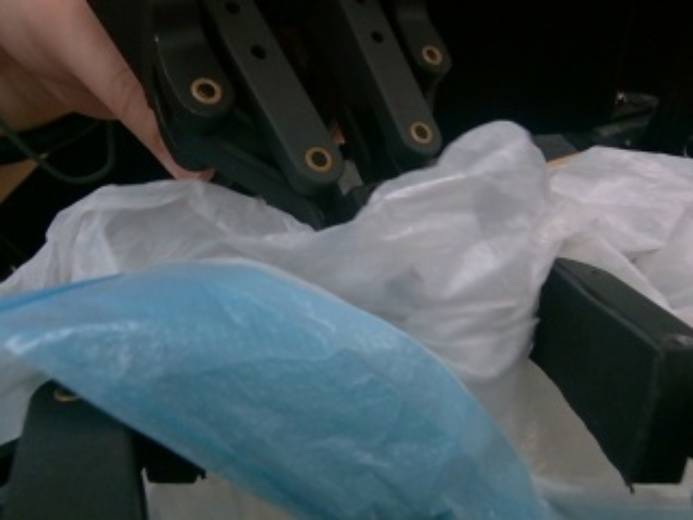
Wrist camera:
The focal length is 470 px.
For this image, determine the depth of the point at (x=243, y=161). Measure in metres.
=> About 0.128 m.
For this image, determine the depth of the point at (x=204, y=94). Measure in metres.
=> About 0.122 m.
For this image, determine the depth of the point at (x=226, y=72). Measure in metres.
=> About 0.122 m.
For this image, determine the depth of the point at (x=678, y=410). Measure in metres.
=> About 0.064 m.
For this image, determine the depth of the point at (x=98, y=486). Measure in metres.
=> About 0.052 m.
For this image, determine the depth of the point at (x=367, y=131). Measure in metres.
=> About 0.134 m.
